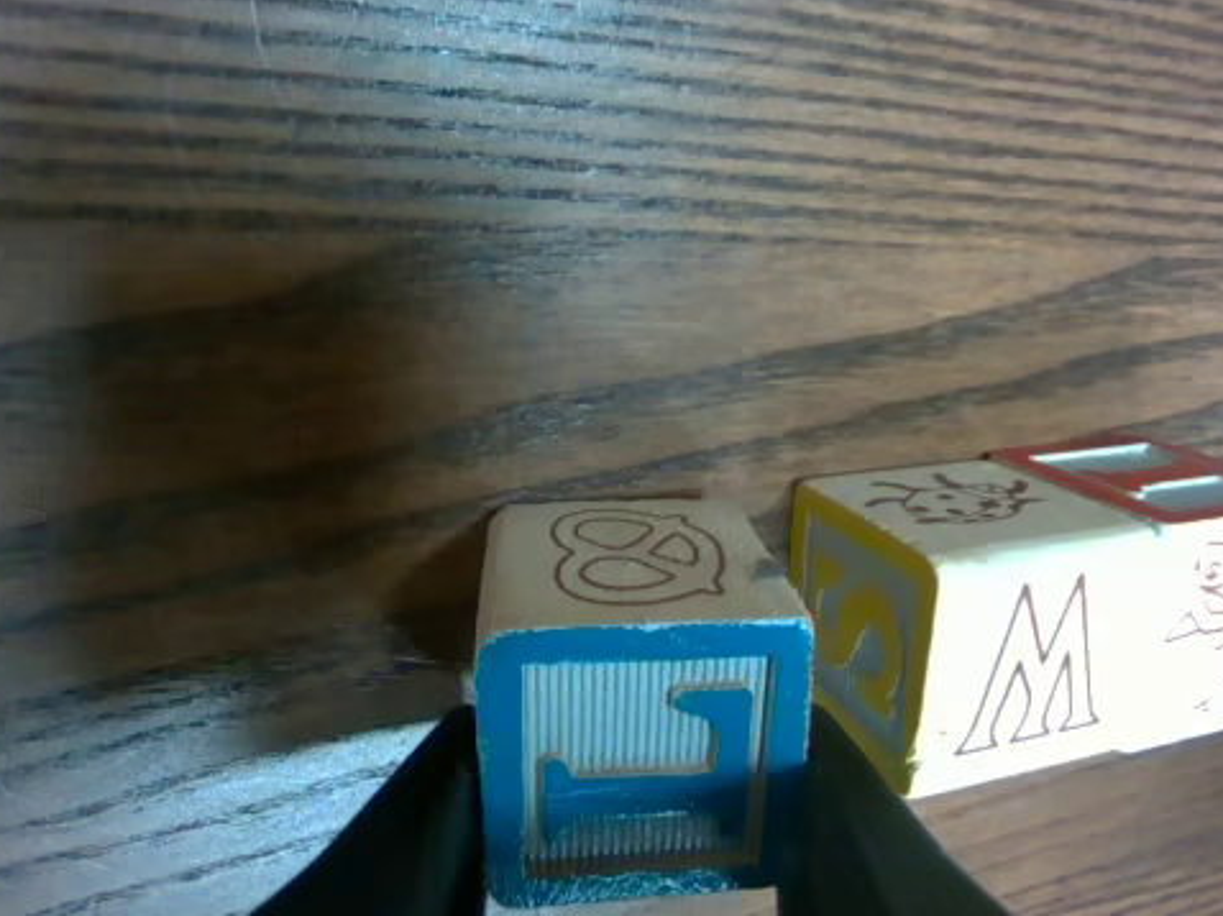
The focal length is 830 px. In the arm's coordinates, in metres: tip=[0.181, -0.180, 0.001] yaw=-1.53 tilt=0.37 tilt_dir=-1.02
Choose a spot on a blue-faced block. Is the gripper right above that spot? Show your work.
Blue-faced block: at (646, 630)
Going straight down, the gripper lands at: (615, 751)
Offset right in the picture ≈ -0.003 m
Offset up in the picture ≈ 0.024 m
Picture right, in the arm's axes = (cos(yaw), sin(yaw)) = (cos(-1.53), sin(-1.53)) = (0.041, -0.999)
Picture up, in the arm's axes = (-sin(yaw), cos(yaw)) = (0.999, 0.041)
Move = offset right · picture right + offset up · picture up = -0.003 · (0.041, -0.999) + 0.024 · (0.999, 0.041) = (0.024, 0.004) m
Goal = tip + move = (0.181, -0.180) + (0.024, 0.004) = (0.205, -0.176) m
Length of the move = √(0.024² + 0.004²) = 0.024 m
Lined up (within 0.02 m)? 0.024 ≥ 0.02, so no
